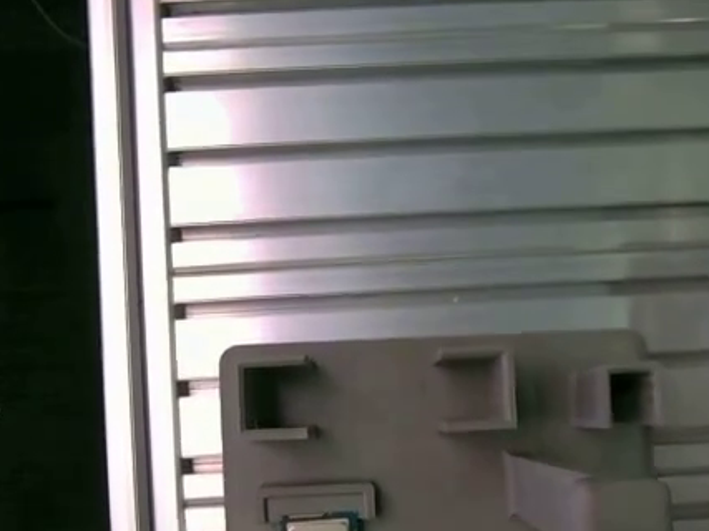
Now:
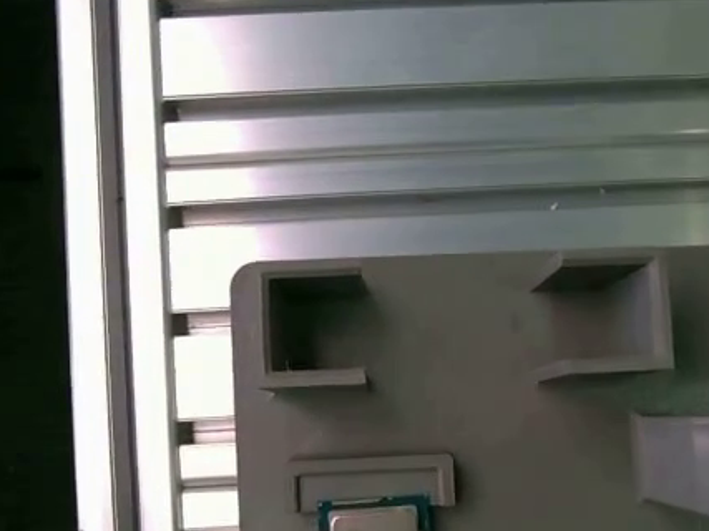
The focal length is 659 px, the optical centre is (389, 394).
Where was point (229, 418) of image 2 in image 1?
[219, 455]
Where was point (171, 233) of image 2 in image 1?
[177, 322]
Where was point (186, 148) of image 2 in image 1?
[188, 261]
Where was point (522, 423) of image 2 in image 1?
[426, 460]
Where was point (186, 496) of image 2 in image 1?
[188, 511]
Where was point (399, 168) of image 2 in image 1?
[341, 275]
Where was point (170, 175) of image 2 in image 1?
[176, 280]
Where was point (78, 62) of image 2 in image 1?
[110, 199]
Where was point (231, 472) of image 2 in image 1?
[220, 493]
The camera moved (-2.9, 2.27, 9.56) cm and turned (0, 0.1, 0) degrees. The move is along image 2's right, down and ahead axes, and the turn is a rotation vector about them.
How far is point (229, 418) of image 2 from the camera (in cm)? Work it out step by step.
Same point in image 1: (219, 455)
Lens distortion: small
Without the rotation = (219, 455) rotated by (0, -0.1, 0) degrees = (218, 455)
Shift in y = 455 - 418 = 37 px
Pixels from centre = 455 - 394 = 61 px
Depth = (focal length * move down - pixels from centre * move ahead) / shift = (659 * 2.27 - 61 * 9.56) / 37 = (1495.93 - 583.16) / 37 = 912.77 / 37 = 24.7 cm
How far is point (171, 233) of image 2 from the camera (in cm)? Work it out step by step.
Same point in image 1: (177, 322)
Lens distortion: small
Without the rotation = (177, 322) rotated by (0, -0.1, 0) degrees = (176, 322)
Shift in y = 322 - 233 = 89 px
Pixels from centre = 322 - 394 = -72 px
Depth = (focal length * move down - pixels from centre * move ahead) / shift = (659 * 2.27 - (-72) * 9.56) / 89 = (1495.93 - (-688.32)) / 89 = 2184.25 / 89 = 24.5 cm
